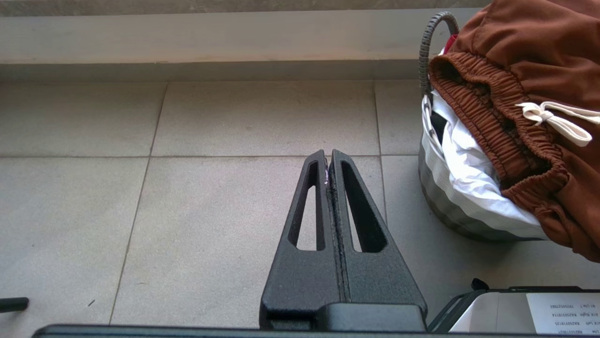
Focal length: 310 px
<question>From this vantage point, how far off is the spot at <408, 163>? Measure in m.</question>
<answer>0.774</answer>
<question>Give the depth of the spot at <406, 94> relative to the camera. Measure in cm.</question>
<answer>84.8</answer>
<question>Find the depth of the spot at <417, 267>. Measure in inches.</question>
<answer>26.3</answer>
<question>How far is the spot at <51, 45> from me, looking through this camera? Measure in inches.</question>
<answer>30.0</answer>
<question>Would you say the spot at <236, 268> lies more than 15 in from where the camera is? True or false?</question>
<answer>True</answer>
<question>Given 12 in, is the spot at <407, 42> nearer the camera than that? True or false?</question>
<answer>False</answer>
